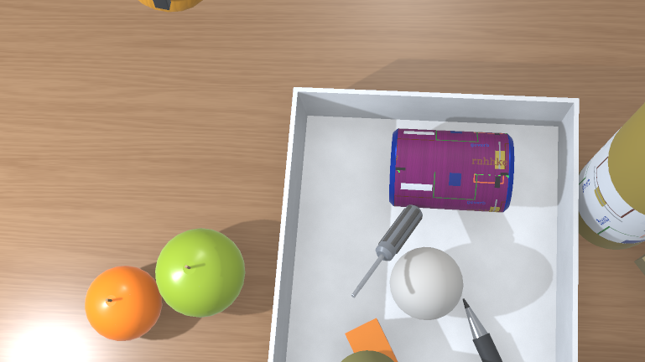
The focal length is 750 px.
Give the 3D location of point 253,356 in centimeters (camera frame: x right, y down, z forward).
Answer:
(-6.6, 17.0, 72.4)

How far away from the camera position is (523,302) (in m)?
0.706

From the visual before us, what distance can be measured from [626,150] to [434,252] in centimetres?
20.3

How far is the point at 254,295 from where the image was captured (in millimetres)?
738

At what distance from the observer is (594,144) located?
736 millimetres

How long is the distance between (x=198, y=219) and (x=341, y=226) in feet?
0.481

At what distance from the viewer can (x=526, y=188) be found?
0.730 m

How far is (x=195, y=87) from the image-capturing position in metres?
0.795

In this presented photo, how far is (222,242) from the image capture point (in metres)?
0.692

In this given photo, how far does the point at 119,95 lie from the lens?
802 millimetres

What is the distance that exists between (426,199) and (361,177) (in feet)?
0.295

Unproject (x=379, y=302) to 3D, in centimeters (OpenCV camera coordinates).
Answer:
(5.5, 11.7, 72.0)

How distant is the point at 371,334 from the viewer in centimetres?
67.6

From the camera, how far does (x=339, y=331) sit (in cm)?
71.8

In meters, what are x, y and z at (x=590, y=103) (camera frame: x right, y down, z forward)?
(0.268, -0.077, 0.745)
